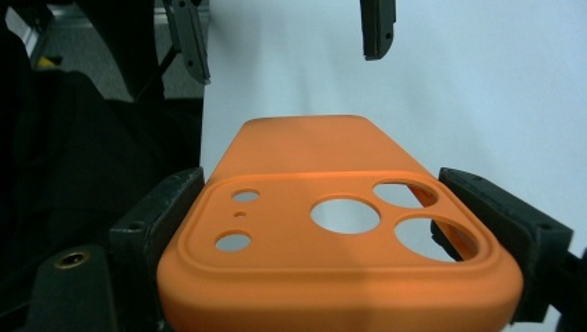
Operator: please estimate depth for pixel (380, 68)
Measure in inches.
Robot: 12.6
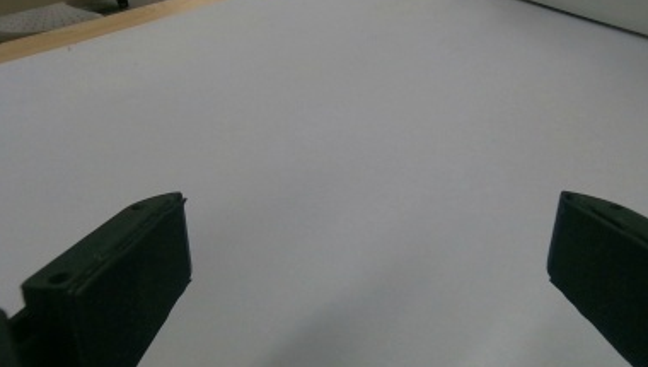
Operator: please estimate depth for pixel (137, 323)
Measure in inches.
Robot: 2.8
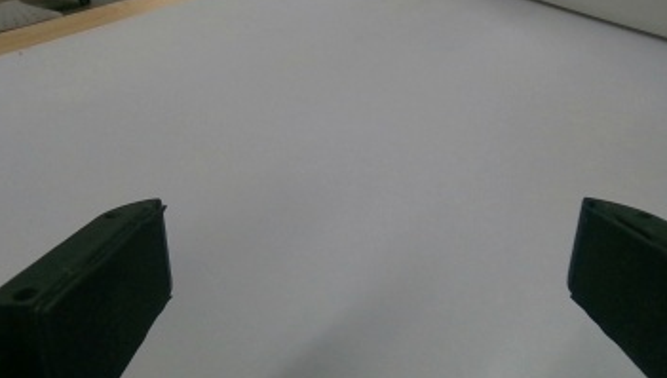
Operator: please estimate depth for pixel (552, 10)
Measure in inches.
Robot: 14.6
